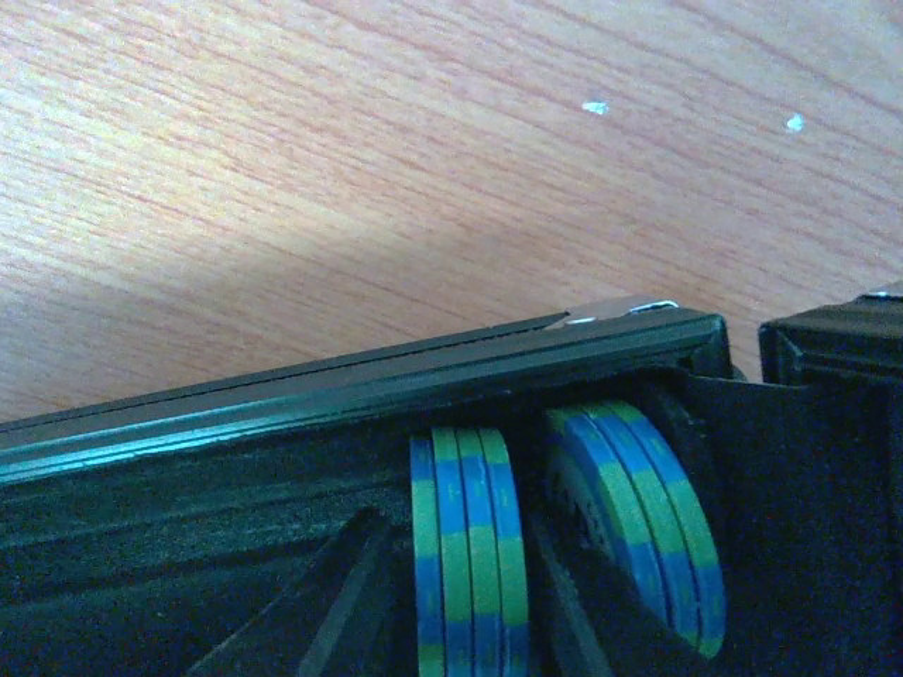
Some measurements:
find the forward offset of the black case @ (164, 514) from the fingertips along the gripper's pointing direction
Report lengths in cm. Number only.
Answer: 0.9
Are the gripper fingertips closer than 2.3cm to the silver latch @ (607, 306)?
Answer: no
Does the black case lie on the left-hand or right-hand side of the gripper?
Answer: left
